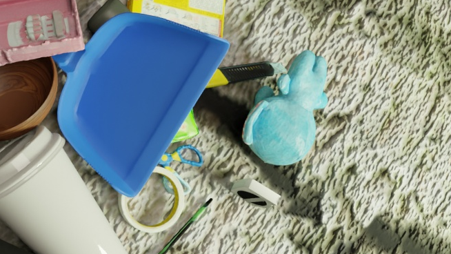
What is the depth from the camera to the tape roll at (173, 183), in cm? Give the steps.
Opposite edges: (127, 222), (180, 182)
True span across the view ≈ 9.5 cm
Span in pixels = sqrt((180 - 127)^2 + (222 - 182)^2) = 66 px
Focal length ≈ 630 px
Depth = focal length * true span / span in pixels = 630 * 9.5 / 66 = 90.7 cm
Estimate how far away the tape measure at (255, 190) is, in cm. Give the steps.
Opposite edges: (234, 181), (275, 205)
True span across the view ≈ 7.1 cm
Span in pixels = sqrt((275 - 234)^2 + (205 - 181)^2) = 48 px
Depth = focal length * true span / span in pixels = 630 * 7.1 / 48 = 93.2 cm
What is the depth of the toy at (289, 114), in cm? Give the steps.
Opposite edges: (310, 51), (266, 163)
True span across the view ≈ 18.4 cm
Span in pixels = sqrt((310 - 266)^2 + (163 - 51)^2) = 120 px
Depth = focal length * true span / span in pixels = 630 * 18.4 / 120 = 96.6 cm
